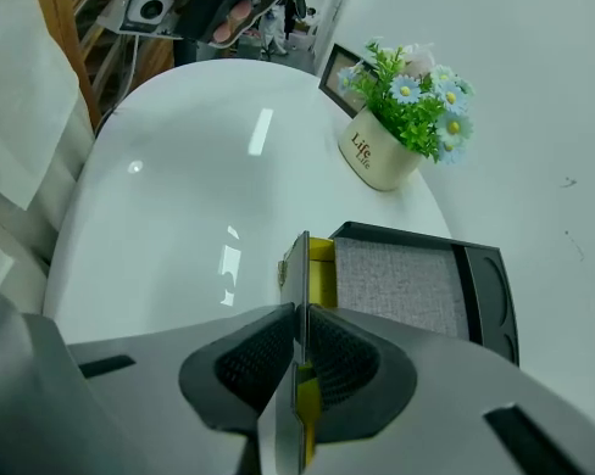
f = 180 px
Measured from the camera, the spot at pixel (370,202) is 0.24 m away.
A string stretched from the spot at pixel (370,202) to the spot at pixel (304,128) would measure 0.16 m.
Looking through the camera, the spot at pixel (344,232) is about 0.12 m away.
